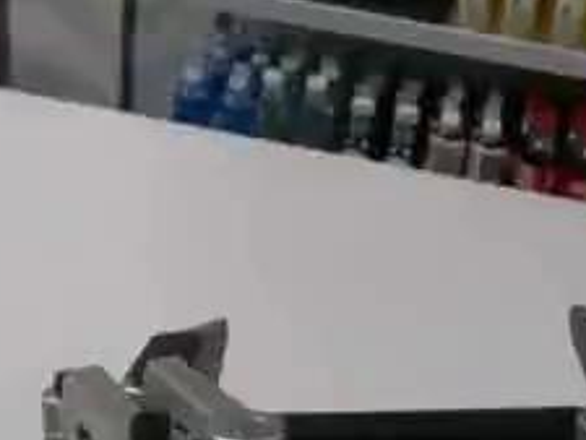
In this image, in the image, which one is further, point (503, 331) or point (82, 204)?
point (82, 204)

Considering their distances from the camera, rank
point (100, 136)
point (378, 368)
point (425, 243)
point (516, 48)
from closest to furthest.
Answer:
point (378, 368), point (425, 243), point (100, 136), point (516, 48)

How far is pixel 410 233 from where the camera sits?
561mm

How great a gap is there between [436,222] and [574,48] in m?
0.81

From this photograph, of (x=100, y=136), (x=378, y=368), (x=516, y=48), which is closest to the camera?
(x=378, y=368)

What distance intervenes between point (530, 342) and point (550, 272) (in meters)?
0.08

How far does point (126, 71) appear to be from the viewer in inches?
54.17

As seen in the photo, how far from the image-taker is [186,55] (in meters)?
1.57

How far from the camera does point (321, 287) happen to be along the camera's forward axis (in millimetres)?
493

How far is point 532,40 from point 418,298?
908mm

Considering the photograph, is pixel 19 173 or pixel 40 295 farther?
pixel 19 173

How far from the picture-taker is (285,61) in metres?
1.47

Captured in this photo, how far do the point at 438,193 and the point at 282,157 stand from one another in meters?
0.12

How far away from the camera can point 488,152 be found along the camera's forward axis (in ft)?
4.43

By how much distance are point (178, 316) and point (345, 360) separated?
0.293ft

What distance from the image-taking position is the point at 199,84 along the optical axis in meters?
1.46

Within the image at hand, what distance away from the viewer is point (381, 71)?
5.024ft

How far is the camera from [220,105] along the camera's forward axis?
1468 mm

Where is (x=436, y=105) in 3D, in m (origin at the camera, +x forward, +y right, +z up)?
(1.454, 0.247, 0.196)

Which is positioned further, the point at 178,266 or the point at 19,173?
the point at 19,173

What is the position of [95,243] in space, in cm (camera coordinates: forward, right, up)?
(51.3, -11.2, -1.2)

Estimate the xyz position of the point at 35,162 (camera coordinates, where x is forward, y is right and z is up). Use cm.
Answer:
(59.9, -17.1, 4.0)

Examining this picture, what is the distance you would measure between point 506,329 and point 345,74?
107.2cm
